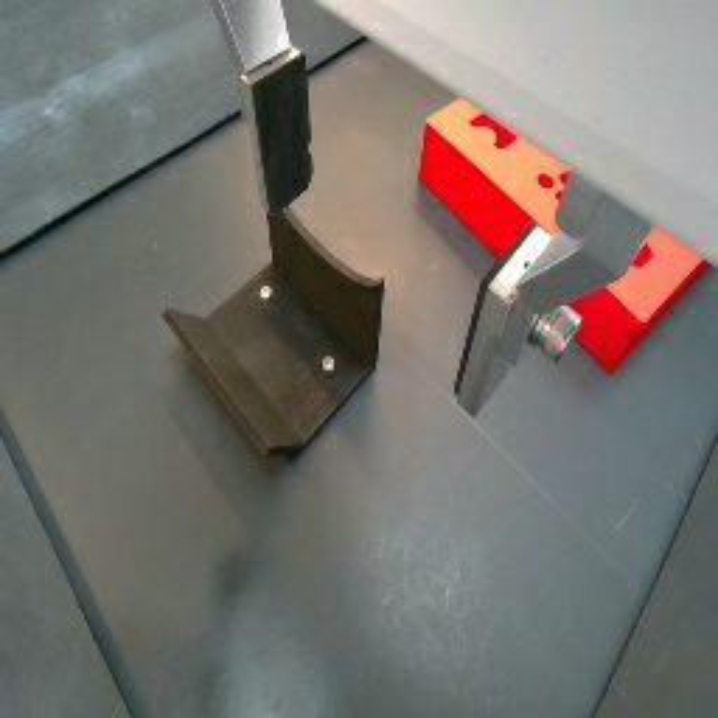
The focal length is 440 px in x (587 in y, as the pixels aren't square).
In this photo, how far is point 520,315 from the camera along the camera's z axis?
4.06 inches

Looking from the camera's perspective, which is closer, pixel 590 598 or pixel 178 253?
pixel 590 598

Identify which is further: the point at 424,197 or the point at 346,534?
the point at 424,197

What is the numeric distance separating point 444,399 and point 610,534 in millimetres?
128

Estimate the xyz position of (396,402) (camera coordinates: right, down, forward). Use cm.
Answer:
(3.5, 2.5, 33.1)

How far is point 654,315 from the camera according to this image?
32.4cm

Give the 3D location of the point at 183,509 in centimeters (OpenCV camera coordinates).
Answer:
(-11.2, 7.5, 29.1)

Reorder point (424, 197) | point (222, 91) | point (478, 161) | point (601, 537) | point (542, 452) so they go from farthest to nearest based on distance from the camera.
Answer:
point (222, 91) → point (424, 197) → point (478, 161) → point (542, 452) → point (601, 537)

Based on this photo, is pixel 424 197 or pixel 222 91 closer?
pixel 424 197

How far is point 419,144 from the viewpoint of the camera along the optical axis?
0.475 metres

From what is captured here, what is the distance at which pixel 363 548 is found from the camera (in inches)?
11.10

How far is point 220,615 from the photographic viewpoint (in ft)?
0.862

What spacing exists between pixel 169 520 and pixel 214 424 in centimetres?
5.8

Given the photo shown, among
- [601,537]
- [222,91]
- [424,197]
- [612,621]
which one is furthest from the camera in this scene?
[222,91]

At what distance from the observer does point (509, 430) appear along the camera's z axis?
0.323m

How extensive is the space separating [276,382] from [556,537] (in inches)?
8.27

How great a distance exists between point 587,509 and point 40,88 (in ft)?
1.716

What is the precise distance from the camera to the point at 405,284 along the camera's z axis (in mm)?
384

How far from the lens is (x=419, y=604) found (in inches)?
10.54

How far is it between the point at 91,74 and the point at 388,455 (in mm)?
387

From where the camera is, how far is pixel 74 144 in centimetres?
40.6

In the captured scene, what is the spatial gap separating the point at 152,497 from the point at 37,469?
85 millimetres

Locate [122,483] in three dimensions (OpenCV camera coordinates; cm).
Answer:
(-15.7, 6.4, 29.8)
